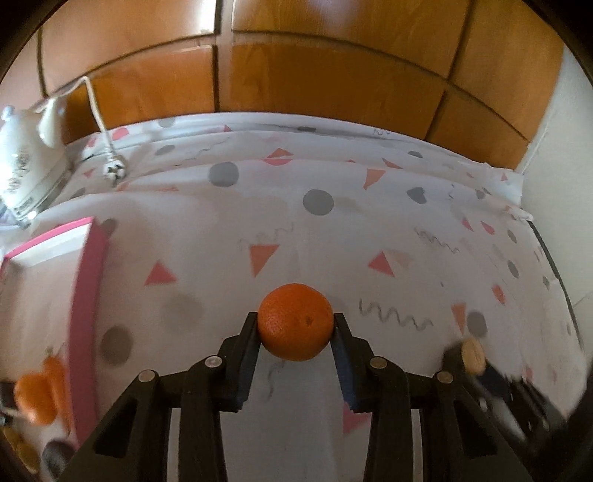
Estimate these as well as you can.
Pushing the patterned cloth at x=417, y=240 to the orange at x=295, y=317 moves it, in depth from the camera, closer
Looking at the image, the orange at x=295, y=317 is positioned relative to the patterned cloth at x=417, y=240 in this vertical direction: down.
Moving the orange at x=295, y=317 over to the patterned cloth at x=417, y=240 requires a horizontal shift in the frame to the right.
